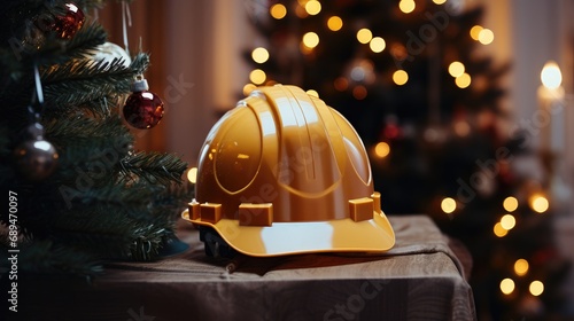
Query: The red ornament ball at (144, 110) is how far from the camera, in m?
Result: 1.367 m
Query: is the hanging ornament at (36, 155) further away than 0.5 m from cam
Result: yes
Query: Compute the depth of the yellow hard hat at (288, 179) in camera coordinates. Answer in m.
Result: 1.325 m
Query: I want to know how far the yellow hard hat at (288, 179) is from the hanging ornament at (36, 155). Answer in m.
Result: 0.345 m
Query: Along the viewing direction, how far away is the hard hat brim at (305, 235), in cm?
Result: 131.5 cm
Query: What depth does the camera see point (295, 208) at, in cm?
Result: 132.8 cm
